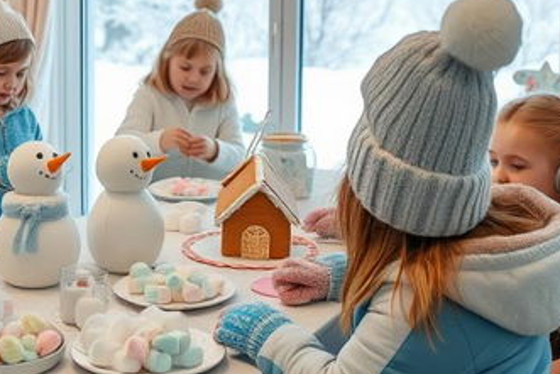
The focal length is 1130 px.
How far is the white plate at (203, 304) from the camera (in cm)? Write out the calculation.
Endpoints: (113, 292), (235, 296)
Physical size ≈ 20.9 cm
Apparent size = √((235 - 113)² + (296 - 292)²) = 122 px
Distance = focal length · physical size / apparent size = 1130 · 20.9 / 122 = 193.6 cm
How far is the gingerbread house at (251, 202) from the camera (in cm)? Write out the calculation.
Endpoints: (256, 153), (256, 262)
Physical size ≈ 21.5 cm
Apparent size = 262 - 153 = 109 px
Distance = focal length · physical size / apparent size = 1130 · 21.5 / 109 = 222.9 cm
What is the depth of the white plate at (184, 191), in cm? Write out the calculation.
Endpoints: (149, 189), (219, 191)
Physical size ≈ 17.3 cm
Apparent size = √((219 - 149)² + (191 - 189)²) = 70 px
Distance = focal length · physical size / apparent size = 1130 · 17.3 / 70 = 279.3 cm
